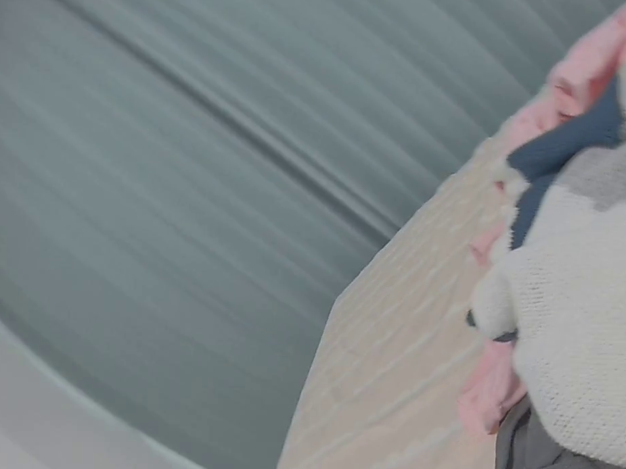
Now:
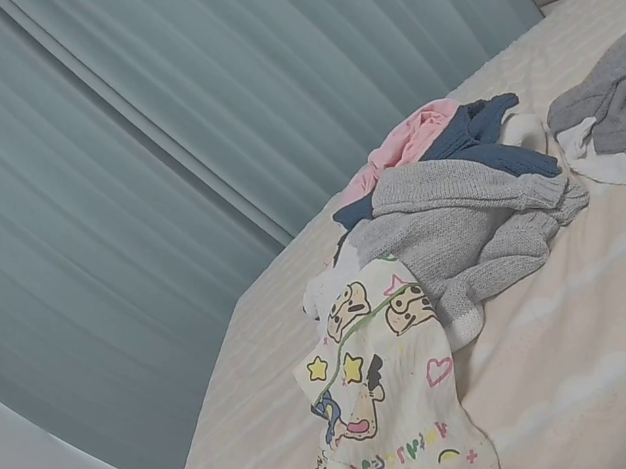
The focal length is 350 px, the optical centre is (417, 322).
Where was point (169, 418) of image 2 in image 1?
[260, 422]
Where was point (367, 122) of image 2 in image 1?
[483, 99]
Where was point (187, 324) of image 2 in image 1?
[282, 325]
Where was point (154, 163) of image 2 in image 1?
[245, 151]
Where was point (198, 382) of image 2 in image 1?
[292, 387]
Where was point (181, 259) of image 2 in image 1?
[275, 256]
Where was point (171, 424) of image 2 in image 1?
[261, 428]
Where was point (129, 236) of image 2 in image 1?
[220, 230]
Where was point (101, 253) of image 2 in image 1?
[191, 248]
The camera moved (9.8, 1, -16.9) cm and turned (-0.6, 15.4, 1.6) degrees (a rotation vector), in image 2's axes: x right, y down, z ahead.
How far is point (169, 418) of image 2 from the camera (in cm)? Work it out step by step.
In image 1: (260, 422)
Lens distortion: too large to triangulate
Estimated depth ≈ 145.6 cm
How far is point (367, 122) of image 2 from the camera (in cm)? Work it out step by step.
In image 1: (483, 99)
Lens distortion: too large to triangulate
Estimated depth ≈ 109.4 cm
